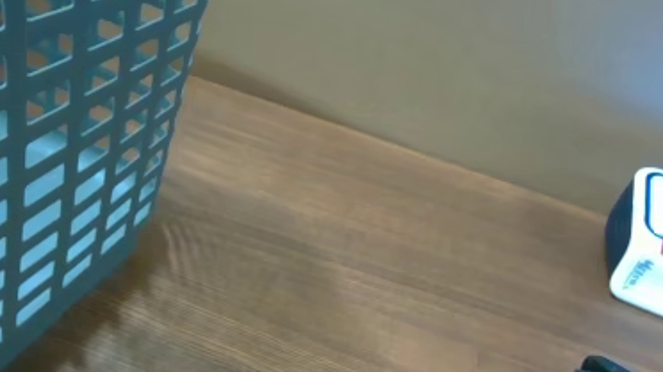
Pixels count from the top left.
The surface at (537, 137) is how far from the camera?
Approximately 65.5 cm.
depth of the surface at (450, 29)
Approximately 61.7 cm.
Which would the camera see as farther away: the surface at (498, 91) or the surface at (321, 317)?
The surface at (498, 91).
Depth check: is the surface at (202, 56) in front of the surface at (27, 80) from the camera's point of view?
No.
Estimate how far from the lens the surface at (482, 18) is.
Approximately 60.3 cm.
